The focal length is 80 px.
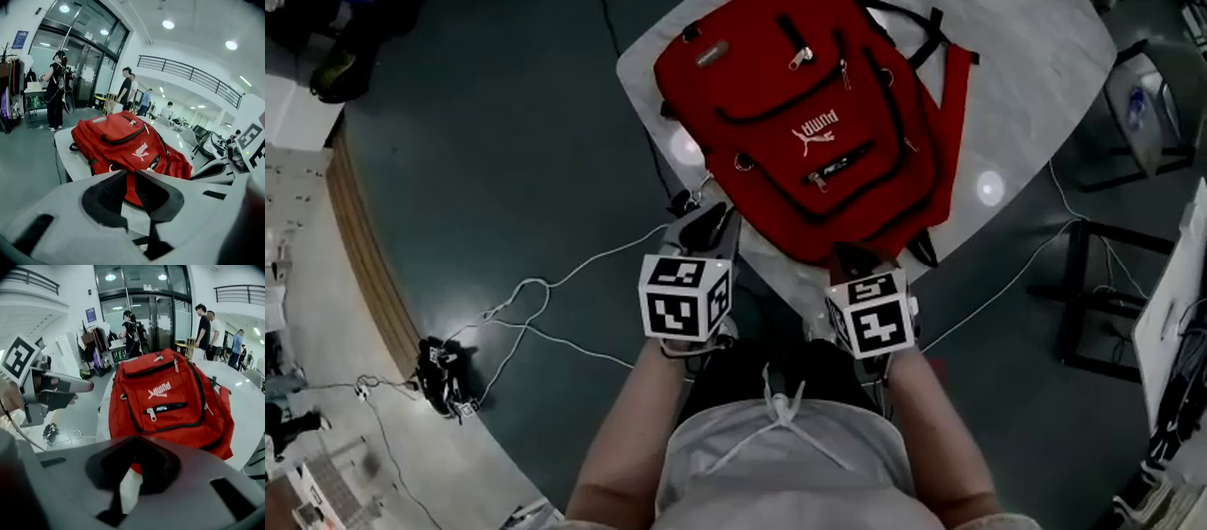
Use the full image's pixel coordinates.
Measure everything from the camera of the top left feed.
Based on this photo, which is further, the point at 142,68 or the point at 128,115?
the point at 142,68

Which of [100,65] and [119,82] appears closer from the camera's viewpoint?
[100,65]

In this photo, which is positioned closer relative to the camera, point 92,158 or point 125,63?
point 92,158

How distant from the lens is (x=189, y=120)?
4.430 meters

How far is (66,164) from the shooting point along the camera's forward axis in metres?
0.175

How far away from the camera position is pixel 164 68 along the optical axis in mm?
3255

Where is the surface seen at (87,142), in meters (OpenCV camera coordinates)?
(-0.132, 0.030, 0.209)

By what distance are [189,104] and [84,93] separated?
5.718 meters

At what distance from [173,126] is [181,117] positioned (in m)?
1.703

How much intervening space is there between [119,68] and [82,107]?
7.985 feet

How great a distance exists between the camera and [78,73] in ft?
6.434

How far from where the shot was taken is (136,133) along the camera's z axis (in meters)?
0.274

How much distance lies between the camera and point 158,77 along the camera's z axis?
11.458 ft

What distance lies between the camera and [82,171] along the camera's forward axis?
0.182 meters

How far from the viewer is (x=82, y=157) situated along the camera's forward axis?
0.216 m

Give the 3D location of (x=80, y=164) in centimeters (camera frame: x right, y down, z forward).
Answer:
(-15.2, 9.5, 19.7)

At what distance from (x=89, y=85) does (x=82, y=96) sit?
21.62 inches

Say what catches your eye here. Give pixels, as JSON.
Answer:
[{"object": "desk", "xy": [34, 93]}]
